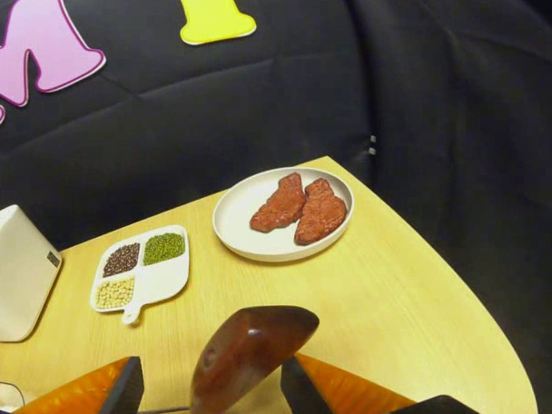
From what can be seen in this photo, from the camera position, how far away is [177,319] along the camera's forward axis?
0.287 m

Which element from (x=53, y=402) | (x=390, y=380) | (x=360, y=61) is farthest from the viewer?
(x=360, y=61)

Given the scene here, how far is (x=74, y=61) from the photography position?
37.9 cm

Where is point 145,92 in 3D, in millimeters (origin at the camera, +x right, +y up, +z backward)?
(-232, 257, -473)

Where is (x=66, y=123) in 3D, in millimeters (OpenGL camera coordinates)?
(-384, 198, -426)

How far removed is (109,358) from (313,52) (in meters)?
0.740

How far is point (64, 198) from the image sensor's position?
487 millimetres

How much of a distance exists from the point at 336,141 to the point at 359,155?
0.099 m

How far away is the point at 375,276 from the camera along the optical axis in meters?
0.289

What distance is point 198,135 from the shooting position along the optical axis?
0.560 m

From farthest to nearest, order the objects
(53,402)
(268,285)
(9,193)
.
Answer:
(9,193), (268,285), (53,402)

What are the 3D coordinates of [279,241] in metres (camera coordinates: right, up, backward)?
(0.005, -0.049, -0.358)

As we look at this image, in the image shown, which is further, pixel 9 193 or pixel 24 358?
pixel 9 193

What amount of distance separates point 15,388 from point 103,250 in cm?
31.0

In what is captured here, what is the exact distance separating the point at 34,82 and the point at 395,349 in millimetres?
706

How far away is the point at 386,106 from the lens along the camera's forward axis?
0.666 meters

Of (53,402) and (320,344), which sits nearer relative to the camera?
(53,402)

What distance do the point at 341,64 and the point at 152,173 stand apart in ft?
1.752

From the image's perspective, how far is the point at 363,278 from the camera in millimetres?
290

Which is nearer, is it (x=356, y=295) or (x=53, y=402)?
(x=53, y=402)

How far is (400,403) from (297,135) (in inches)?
25.04

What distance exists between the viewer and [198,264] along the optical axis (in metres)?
0.359

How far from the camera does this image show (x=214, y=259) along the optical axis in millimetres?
362
